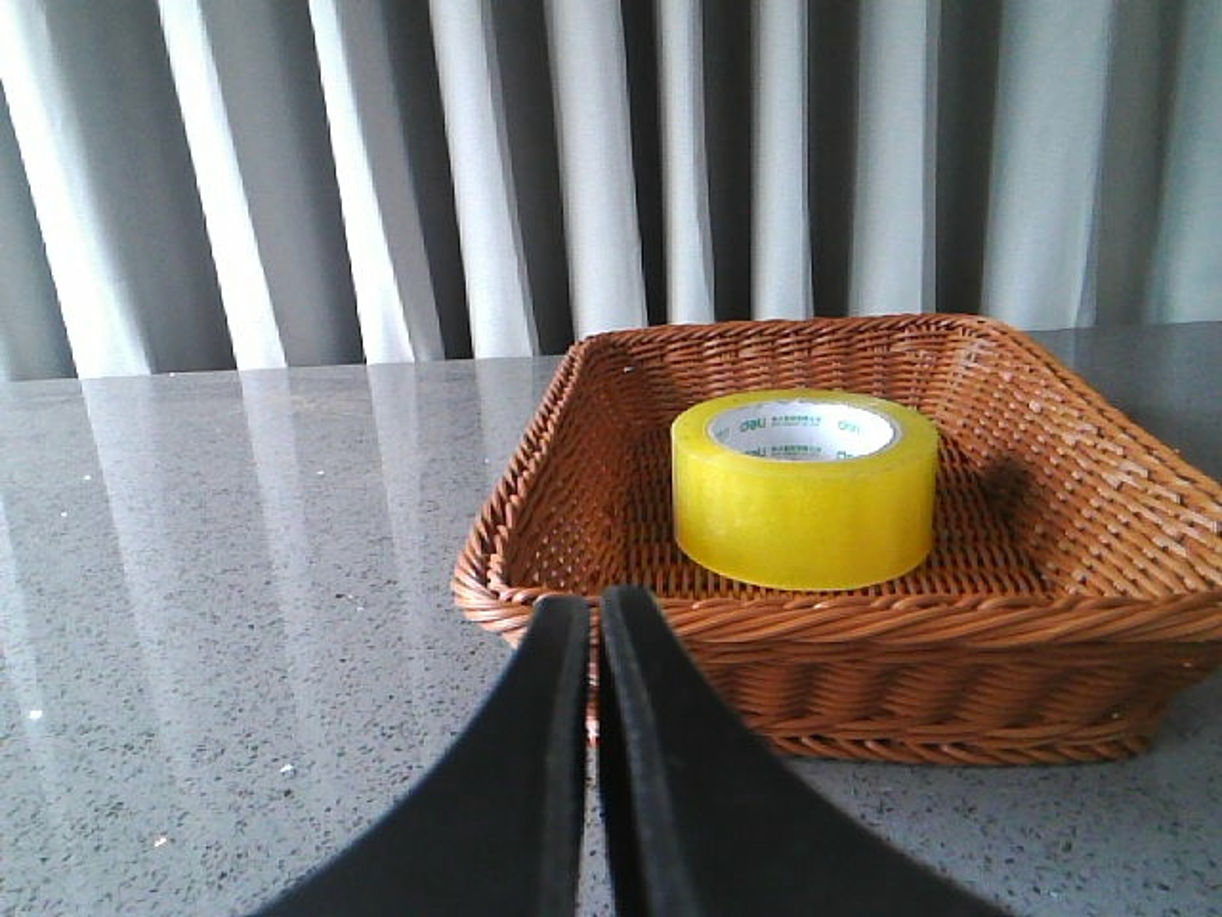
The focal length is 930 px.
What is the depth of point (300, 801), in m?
0.297
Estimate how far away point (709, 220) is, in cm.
74.7
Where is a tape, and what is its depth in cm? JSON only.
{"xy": [804, 486], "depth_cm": 35.1}
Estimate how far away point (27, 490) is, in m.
0.578
